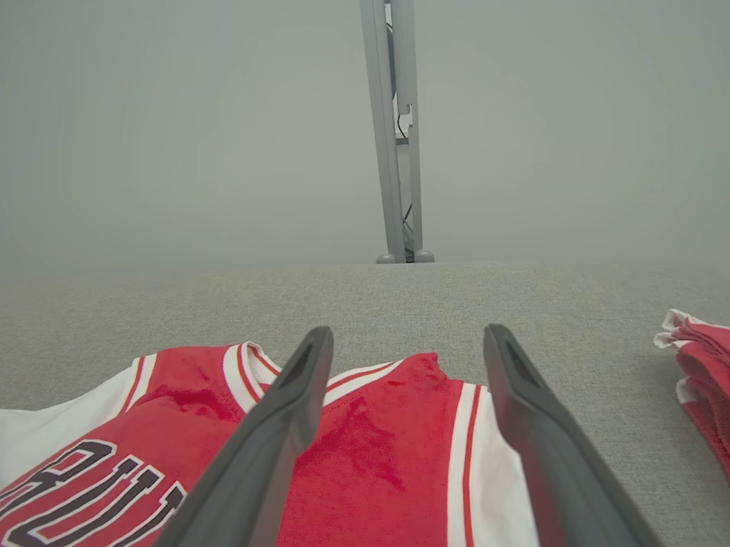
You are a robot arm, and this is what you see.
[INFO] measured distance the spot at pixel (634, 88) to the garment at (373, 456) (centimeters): 67.9
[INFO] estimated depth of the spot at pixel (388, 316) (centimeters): 34.1
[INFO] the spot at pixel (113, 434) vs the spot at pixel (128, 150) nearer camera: spot at pixel (113, 434)
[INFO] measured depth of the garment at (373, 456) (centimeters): 19.3
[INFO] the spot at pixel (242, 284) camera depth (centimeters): 44.0
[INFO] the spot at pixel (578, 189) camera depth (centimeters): 65.0
